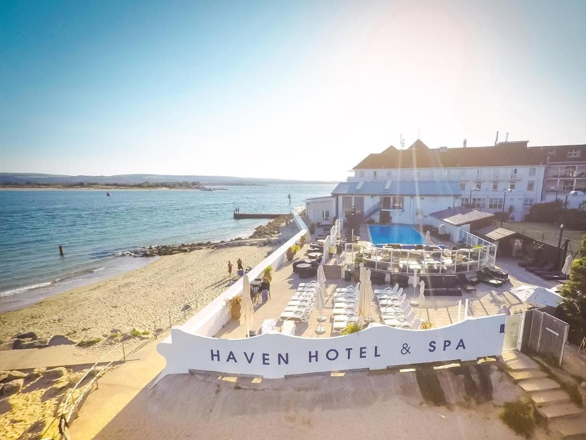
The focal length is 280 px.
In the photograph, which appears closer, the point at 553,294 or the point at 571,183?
the point at 553,294

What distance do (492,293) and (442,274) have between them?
2140 mm

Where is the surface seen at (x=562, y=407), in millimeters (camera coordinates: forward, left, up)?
(6305, -6085, -4243)

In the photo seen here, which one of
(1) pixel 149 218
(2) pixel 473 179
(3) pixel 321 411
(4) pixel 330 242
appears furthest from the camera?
(1) pixel 149 218

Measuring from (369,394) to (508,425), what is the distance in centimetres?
284

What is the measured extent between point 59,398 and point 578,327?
1575 centimetres

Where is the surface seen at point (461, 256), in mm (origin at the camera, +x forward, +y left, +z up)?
(14117, -8536, -1865)

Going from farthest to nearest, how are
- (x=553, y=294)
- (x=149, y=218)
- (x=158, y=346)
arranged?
1. (x=149, y=218)
2. (x=553, y=294)
3. (x=158, y=346)

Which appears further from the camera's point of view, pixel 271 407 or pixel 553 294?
pixel 553 294

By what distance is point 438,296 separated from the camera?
12344 millimetres

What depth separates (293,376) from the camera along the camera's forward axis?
739 cm

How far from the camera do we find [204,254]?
31031mm

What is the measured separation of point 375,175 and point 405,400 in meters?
31.8

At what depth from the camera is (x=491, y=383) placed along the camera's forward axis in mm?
7000

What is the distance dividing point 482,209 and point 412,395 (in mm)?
35350

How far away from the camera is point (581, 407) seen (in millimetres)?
6355

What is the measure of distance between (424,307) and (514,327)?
131 inches

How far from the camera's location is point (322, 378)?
23.9 ft

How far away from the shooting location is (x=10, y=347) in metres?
12.4

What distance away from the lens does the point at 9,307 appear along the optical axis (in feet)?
60.2

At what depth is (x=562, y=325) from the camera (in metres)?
7.25

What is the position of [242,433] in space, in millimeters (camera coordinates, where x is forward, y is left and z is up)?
(5992, 1075, -4578)

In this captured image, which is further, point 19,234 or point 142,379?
point 19,234
